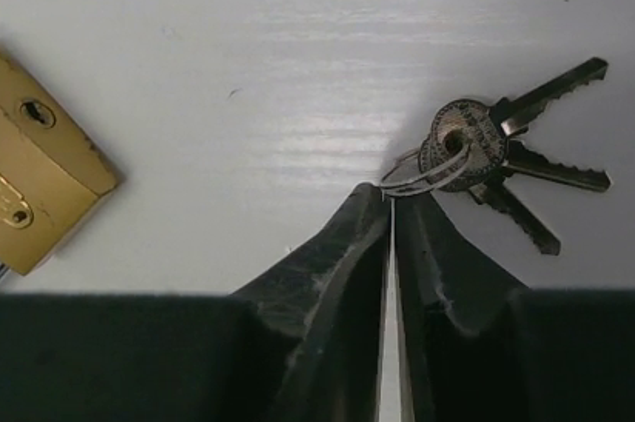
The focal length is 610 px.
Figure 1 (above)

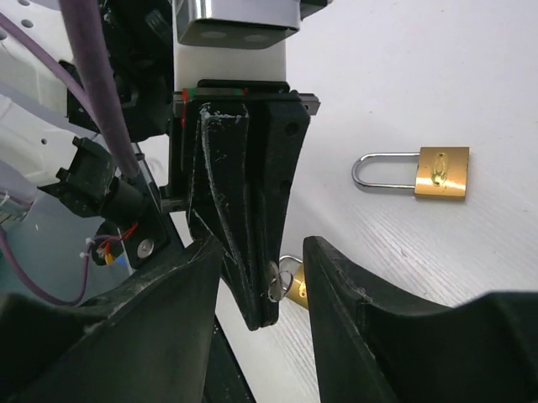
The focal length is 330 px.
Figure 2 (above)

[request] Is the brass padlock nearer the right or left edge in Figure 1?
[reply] left
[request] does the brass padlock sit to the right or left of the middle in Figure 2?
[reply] right
